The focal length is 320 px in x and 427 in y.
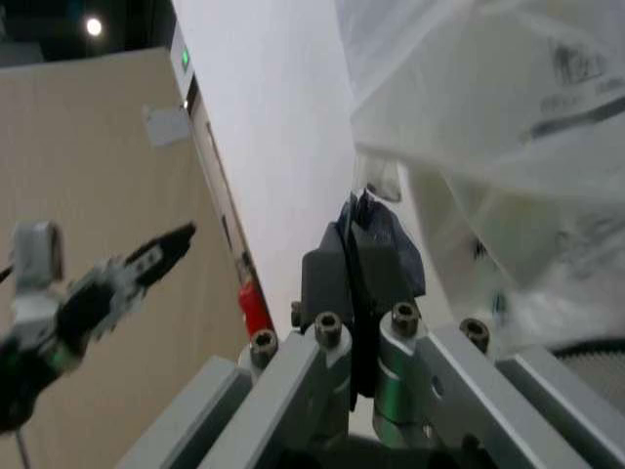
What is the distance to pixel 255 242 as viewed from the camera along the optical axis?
1017 millimetres

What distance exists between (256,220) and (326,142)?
0.40m

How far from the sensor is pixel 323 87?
0.62 metres

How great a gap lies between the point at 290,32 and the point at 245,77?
218 mm

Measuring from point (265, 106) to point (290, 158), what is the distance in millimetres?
127

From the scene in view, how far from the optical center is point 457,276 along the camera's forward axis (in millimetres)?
460

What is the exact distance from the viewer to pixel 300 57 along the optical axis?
65.2 cm

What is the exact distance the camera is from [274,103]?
757mm

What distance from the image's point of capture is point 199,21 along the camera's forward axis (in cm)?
95.5

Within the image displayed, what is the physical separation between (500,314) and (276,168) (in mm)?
567

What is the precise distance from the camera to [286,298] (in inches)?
37.15

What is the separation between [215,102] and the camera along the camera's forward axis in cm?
100.7

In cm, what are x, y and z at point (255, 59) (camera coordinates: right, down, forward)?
(-13.3, -32.9, 77.3)

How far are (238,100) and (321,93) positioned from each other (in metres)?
0.35

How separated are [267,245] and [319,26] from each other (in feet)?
1.68

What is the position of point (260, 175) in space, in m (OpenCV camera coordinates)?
(-0.139, -0.133, 0.897)

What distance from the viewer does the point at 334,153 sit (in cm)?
64.3

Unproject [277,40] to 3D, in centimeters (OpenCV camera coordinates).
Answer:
(-7.0, -32.5, 69.2)
